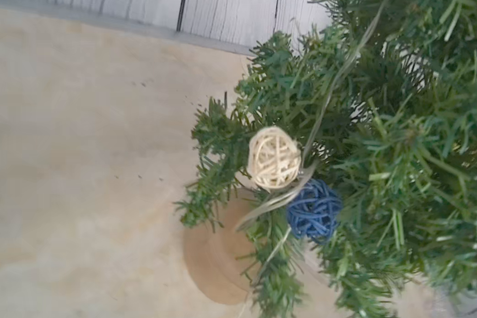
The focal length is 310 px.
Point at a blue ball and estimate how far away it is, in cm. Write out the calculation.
Position in the image: (318, 225)
Endpoints: (296, 236), (334, 191)
Apparent size = sqrt((334 - 296)^2 + (236 - 191)^2) = 59 px
Physical size: about 2.7 cm
Distance = focal length * physical size / apparent size = 310 * 2.7 / 59 = 14.2 cm
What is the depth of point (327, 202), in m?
0.143
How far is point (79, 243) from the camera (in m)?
0.266
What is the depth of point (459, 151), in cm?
13.8
